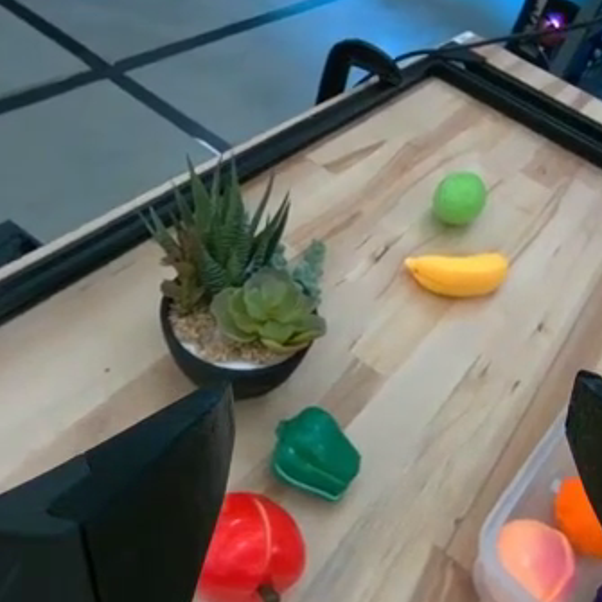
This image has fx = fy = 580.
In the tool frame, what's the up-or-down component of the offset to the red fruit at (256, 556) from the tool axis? Down: 16.5 centimetres.
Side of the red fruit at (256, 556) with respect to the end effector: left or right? Left.
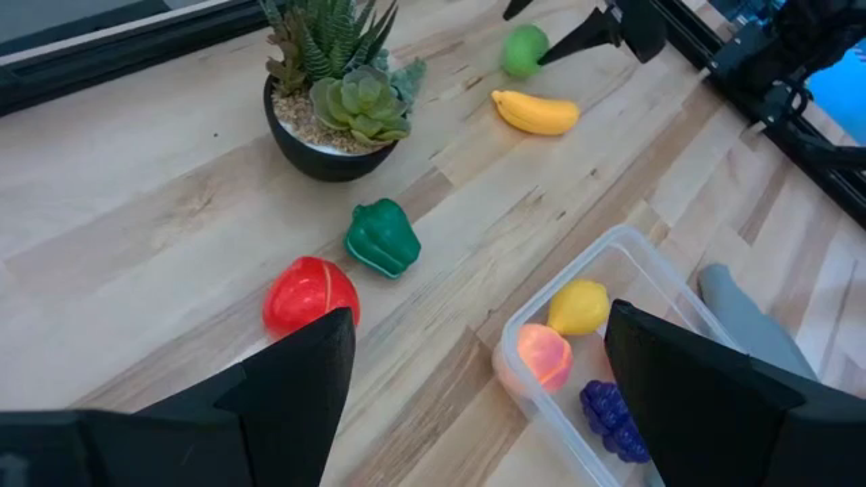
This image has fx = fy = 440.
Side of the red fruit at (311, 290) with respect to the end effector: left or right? Left.
